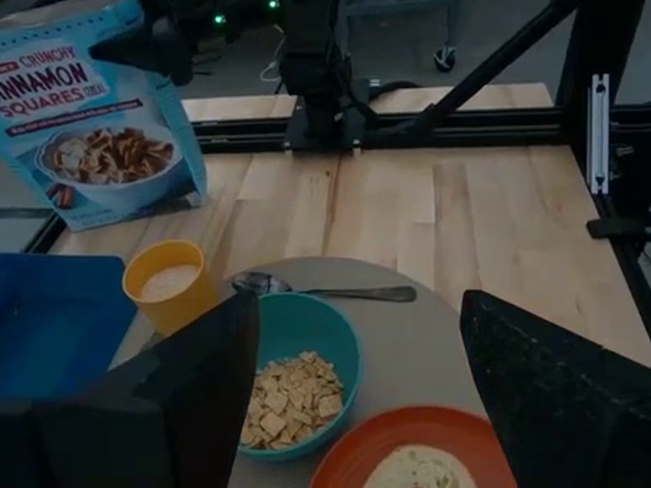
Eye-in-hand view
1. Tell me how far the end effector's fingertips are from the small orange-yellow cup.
Roughly 36.9 centimetres.
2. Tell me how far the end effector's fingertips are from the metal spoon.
Roughly 41.9 centimetres.
